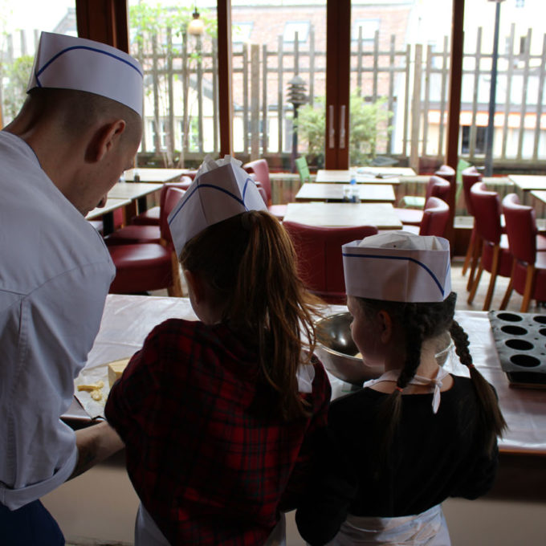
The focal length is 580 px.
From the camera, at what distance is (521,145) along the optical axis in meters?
5.31

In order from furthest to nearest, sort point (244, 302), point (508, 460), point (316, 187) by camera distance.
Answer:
1. point (316, 187)
2. point (508, 460)
3. point (244, 302)

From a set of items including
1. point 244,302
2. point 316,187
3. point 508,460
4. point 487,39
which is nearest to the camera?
point 244,302

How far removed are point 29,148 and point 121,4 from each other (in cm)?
520

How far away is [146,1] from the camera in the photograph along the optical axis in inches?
217

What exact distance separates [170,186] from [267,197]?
1268mm

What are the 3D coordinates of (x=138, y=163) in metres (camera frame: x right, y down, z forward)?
(-1.39, -1.13, 5.98)

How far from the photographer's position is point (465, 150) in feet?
17.5

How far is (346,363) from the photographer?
1179 millimetres

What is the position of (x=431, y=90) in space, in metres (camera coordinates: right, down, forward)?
(1.45, -1.68, 5.33)

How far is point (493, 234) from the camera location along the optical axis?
363 centimetres

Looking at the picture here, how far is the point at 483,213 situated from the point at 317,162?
7.47 ft

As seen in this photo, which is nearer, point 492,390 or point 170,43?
point 492,390

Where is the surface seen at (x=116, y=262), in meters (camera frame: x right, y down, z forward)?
(-0.92, -0.06, 3.39)

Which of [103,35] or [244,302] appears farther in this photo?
[103,35]

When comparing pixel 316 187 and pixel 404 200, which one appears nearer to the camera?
pixel 316 187

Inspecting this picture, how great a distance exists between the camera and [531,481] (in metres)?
1.34

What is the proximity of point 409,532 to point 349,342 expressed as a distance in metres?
0.46

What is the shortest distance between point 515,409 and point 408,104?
4.68 m

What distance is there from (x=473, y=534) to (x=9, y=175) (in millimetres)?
1307

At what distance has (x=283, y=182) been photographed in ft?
18.8

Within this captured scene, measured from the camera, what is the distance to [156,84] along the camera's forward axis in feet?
18.5

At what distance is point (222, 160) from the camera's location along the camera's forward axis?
1.06m
